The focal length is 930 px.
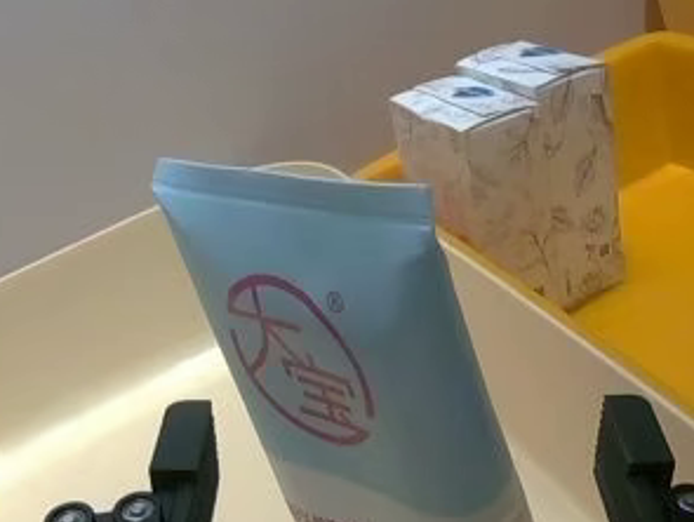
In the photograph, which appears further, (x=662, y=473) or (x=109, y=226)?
(x=109, y=226)

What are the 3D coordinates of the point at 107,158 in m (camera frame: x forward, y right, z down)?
(0.411, -0.105, -0.045)

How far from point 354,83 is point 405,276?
1.018 feet

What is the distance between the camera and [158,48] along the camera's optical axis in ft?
1.318

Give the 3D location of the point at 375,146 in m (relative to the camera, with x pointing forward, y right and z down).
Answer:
(0.458, 0.014, -0.056)

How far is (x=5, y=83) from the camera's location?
38.4cm

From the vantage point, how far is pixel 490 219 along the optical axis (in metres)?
0.347

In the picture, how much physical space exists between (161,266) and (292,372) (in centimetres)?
26.5

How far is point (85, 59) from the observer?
392 mm

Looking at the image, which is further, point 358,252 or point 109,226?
point 109,226

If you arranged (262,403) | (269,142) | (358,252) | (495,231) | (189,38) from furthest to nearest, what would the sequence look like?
(269,142) → (189,38) → (495,231) → (262,403) → (358,252)

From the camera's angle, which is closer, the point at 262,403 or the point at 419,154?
the point at 262,403

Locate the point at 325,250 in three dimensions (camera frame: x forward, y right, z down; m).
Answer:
(0.154, -0.003, -0.002)

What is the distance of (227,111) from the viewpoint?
1.392 ft

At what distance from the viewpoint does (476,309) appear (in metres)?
0.317

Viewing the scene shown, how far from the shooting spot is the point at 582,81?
350 mm

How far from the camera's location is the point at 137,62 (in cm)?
40.1

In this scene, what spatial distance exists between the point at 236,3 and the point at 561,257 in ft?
0.586

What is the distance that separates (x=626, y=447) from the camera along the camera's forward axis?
16.5cm

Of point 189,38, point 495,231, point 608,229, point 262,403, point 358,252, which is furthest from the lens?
point 189,38

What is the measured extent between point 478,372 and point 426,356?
1.3 centimetres

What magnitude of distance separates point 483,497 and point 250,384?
5.4cm

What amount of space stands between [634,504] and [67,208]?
0.314m
